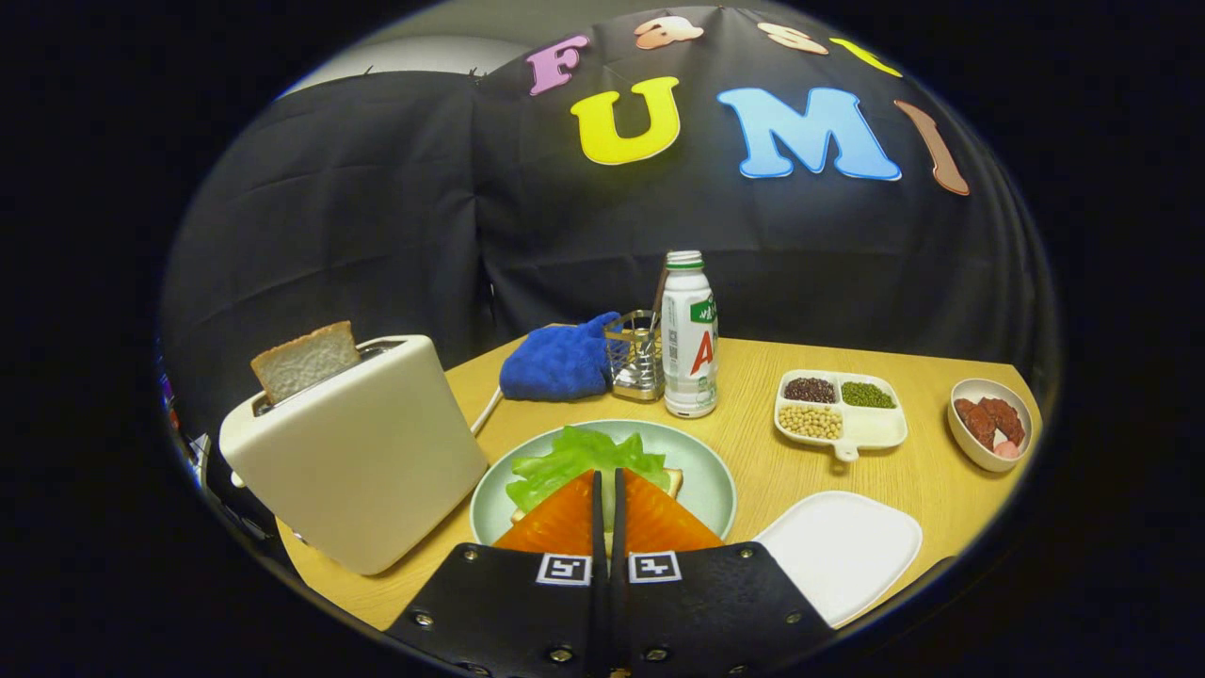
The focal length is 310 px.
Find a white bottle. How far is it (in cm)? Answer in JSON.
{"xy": [688, 302], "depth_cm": 29.1}
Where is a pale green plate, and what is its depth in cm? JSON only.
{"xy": [709, 488], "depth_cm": 21.1}
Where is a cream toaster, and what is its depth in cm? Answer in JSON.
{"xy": [370, 486], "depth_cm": 15.1}
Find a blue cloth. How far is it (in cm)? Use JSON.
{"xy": [554, 370], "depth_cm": 42.1}
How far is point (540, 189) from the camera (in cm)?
76.0
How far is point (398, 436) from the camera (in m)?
0.184
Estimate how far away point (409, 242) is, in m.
0.766
